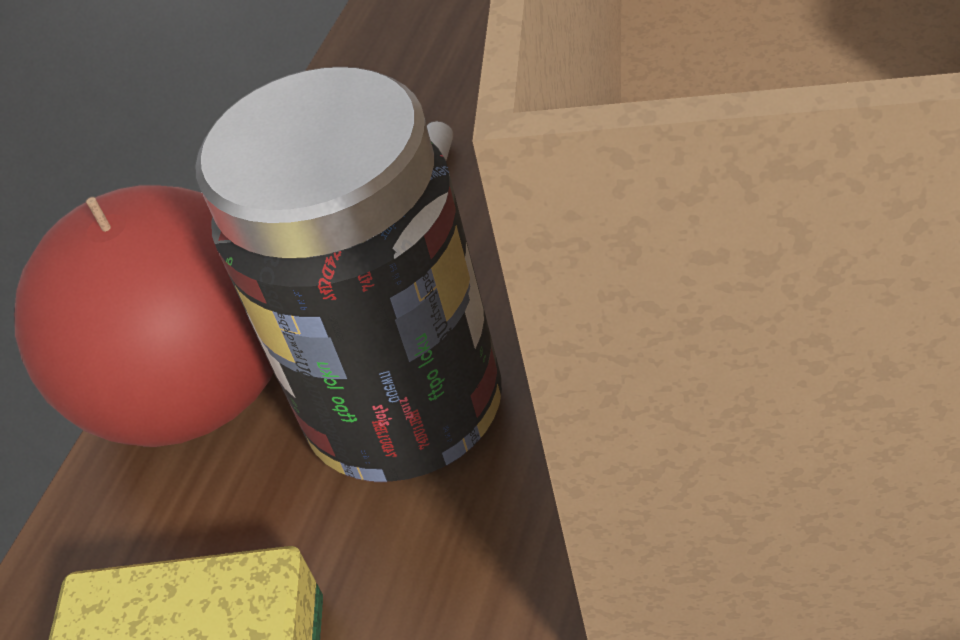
[INFO] the jar at x=354, y=269 tip-to-tip length: 11 centimeters
[INFO] width across the jar at x=354, y=269: 6 centimeters
